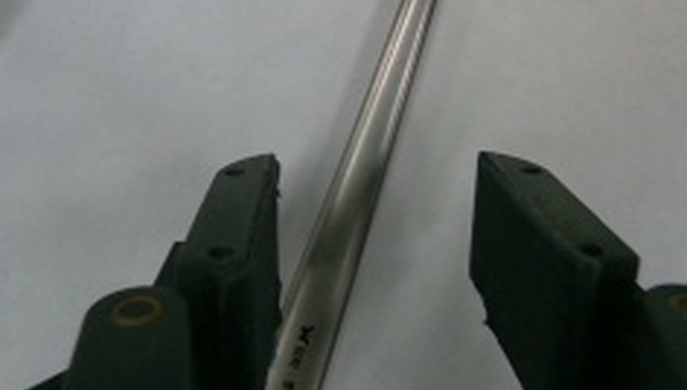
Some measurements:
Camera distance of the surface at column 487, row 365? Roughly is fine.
Its depth is about 5 in.

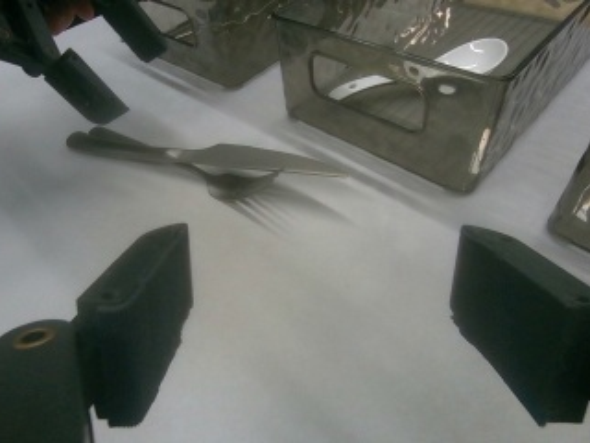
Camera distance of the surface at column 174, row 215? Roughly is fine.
Its depth is about 10 in.

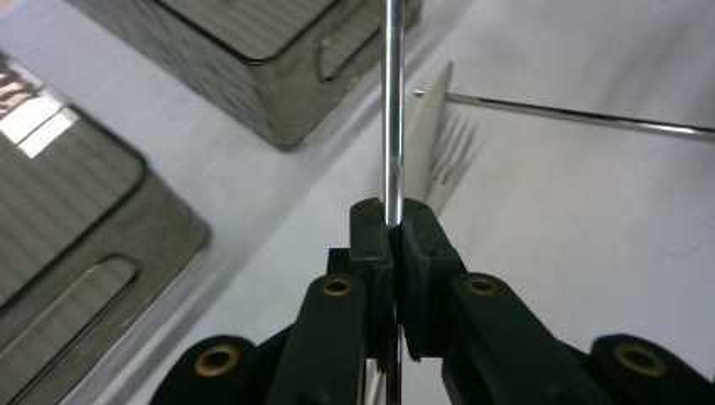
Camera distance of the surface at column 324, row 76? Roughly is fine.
Its depth is about 8 in.

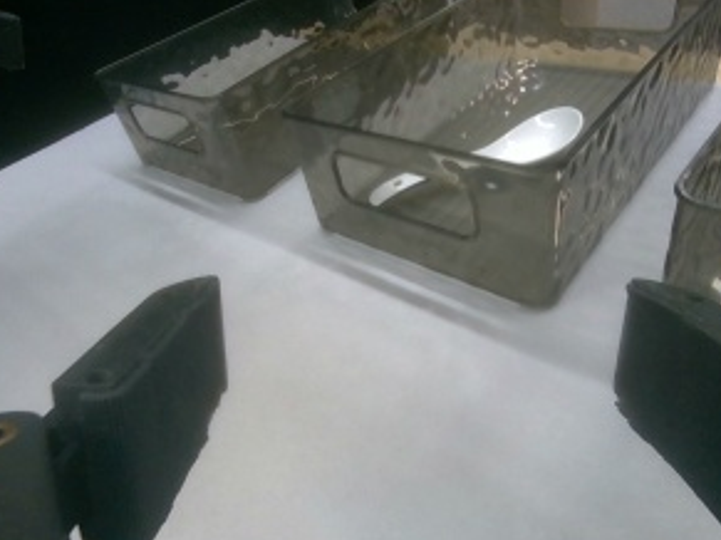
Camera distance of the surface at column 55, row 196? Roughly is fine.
Its depth is about 17 in.

